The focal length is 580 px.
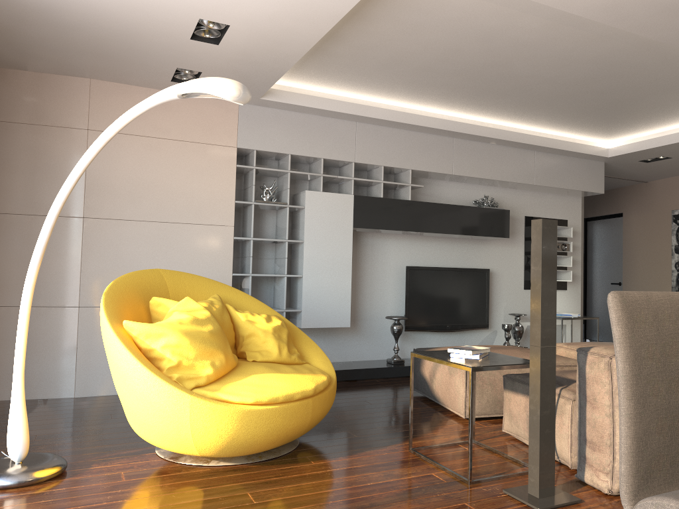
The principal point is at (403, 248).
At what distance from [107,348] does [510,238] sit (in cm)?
510

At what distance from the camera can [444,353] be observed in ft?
10.8

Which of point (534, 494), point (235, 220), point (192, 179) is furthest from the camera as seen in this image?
point (235, 220)

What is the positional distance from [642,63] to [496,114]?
5.70 ft

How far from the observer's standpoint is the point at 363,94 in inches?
215

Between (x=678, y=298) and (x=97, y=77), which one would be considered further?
(x=97, y=77)

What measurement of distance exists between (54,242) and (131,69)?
1457 mm

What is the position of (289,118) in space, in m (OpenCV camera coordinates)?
(-1.05, -1.20, 5.39)

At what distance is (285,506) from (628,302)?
1.72 m

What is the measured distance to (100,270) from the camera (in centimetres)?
460

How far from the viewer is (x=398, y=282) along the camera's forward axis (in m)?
6.31

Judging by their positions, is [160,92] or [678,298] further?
[160,92]

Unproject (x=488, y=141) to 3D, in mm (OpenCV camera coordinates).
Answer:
(931, -1178, 6404)

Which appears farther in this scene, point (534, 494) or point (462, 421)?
point (462, 421)

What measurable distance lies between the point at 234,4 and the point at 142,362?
201cm

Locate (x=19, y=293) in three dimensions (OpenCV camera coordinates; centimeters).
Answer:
(-289, 34, 439)

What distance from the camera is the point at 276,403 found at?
2998 millimetres

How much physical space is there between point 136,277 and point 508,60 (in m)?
3.09

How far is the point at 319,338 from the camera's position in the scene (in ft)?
19.2

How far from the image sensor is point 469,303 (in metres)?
6.58

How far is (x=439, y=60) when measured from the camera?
457 centimetres

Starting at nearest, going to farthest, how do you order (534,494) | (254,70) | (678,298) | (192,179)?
(678,298), (534,494), (254,70), (192,179)

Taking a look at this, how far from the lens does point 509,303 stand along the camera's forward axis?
7.03m
